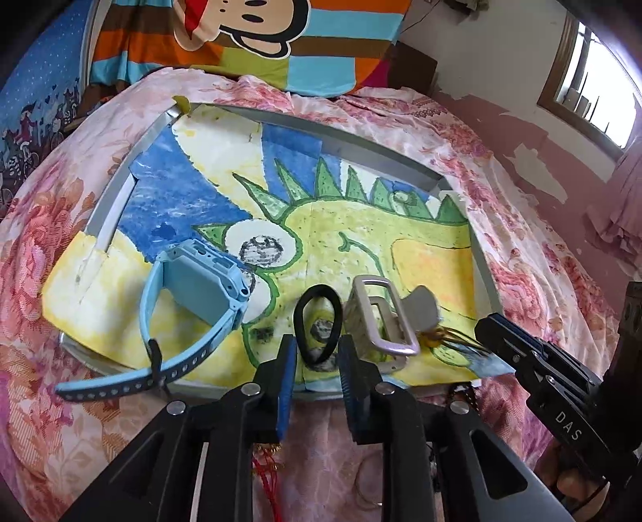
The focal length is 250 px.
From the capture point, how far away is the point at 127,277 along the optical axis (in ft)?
0.398

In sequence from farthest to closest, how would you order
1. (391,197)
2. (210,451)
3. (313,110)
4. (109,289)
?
(313,110)
(391,197)
(109,289)
(210,451)

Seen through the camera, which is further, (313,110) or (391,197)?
(313,110)

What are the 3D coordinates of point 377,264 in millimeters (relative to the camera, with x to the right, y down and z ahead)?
(52, -13, 210)

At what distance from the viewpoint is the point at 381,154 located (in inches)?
10.45

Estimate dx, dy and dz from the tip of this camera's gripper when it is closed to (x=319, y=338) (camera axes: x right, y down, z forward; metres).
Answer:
(0.002, 0.004, 0.030)

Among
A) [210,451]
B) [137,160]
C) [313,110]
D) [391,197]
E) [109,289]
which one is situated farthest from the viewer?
[313,110]

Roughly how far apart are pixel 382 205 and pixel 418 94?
4.331 ft

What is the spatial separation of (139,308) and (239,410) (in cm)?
10.4

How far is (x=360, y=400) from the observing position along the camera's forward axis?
0.075 m

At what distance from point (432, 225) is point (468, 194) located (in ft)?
1.202

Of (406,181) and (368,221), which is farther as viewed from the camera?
(406,181)

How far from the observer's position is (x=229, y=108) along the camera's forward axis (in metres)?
0.200

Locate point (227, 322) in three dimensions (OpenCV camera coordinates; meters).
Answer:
(-0.042, 0.020, 0.110)

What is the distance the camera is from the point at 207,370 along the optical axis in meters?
0.124

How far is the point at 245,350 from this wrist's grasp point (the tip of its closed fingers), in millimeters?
45

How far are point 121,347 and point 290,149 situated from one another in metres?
0.235

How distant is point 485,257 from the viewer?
0.234 metres

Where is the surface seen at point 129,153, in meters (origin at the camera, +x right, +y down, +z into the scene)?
(-0.150, -0.101, 0.136)

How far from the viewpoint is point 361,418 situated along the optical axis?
70 millimetres

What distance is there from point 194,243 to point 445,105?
182.1 cm

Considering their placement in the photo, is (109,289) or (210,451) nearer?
(210,451)

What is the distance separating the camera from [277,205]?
0.201 m

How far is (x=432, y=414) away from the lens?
0.220 ft

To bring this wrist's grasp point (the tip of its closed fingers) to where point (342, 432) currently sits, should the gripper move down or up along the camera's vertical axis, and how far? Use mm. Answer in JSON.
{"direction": "down", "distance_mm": 60}

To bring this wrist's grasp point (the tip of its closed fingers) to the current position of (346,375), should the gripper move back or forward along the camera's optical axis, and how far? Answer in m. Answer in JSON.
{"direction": "back", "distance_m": 0.039}
